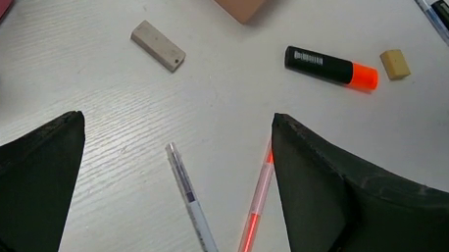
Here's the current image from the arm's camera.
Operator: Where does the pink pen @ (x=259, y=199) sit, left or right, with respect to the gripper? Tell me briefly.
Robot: The pink pen @ (x=259, y=199) is positioned to the gripper's right.
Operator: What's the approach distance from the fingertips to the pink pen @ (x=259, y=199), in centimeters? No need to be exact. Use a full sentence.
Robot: Along the tool axis, the pink pen @ (x=259, y=199) sits beyond the tool tip by 5 cm.
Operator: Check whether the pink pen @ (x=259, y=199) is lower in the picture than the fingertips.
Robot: Yes.
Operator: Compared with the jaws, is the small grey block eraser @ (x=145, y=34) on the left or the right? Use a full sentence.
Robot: To bring the tool in line with the small grey block eraser @ (x=145, y=34), nudge it left.
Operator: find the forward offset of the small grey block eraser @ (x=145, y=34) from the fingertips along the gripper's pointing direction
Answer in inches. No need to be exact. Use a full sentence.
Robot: Along where the gripper points, the separation between its tips and the small grey block eraser @ (x=145, y=34) is 7 in.
